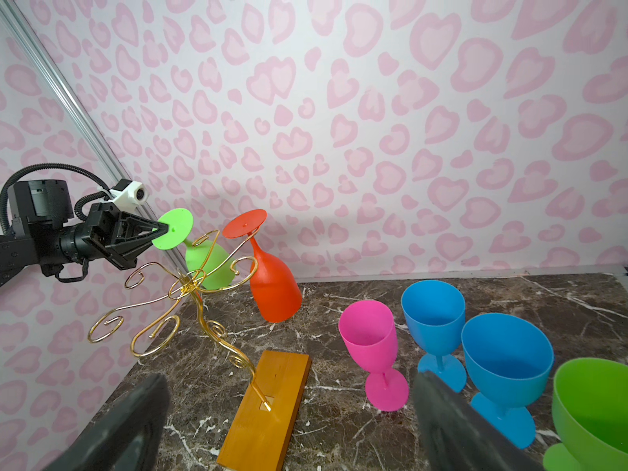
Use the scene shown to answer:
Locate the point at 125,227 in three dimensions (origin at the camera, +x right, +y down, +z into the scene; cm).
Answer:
(-30.9, -1.2, 40.3)

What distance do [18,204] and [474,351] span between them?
2.207 ft

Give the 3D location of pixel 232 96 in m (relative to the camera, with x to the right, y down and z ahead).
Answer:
(-0.190, -0.302, 0.597)

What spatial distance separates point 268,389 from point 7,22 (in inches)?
41.39

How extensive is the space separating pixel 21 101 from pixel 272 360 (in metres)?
0.89

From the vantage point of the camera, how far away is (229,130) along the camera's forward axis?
2.113ft

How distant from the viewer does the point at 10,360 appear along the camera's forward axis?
1.818 ft

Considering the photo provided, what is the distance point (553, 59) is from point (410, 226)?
339mm

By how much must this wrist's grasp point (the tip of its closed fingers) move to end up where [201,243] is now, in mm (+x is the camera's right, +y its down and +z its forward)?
(-185, -37, 345)

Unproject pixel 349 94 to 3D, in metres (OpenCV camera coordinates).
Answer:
(0.067, -0.262, 0.532)

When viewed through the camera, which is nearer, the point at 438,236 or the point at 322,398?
the point at 322,398

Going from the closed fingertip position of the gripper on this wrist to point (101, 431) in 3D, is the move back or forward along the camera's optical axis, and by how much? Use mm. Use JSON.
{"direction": "back", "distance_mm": 32}

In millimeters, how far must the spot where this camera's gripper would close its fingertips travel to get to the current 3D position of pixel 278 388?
499

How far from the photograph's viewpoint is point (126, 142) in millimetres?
743

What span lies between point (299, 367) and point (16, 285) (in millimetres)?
712

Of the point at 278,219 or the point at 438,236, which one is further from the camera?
the point at 278,219

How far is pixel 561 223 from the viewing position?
55.5 cm

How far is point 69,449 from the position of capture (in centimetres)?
5.6

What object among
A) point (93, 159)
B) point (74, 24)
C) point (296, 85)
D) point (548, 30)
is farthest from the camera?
point (93, 159)

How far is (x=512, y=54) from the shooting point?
1.451ft

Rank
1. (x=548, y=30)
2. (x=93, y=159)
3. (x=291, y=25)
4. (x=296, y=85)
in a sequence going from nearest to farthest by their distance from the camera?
(x=548, y=30) → (x=291, y=25) → (x=296, y=85) → (x=93, y=159)

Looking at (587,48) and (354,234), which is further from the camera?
(354,234)

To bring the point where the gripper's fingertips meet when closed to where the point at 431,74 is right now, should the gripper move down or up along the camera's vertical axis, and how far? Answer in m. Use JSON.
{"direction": "up", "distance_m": 0.313}

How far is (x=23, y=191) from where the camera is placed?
349mm

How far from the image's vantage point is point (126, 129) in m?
0.72

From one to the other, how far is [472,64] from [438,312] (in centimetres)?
38.4

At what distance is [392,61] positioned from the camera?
486mm
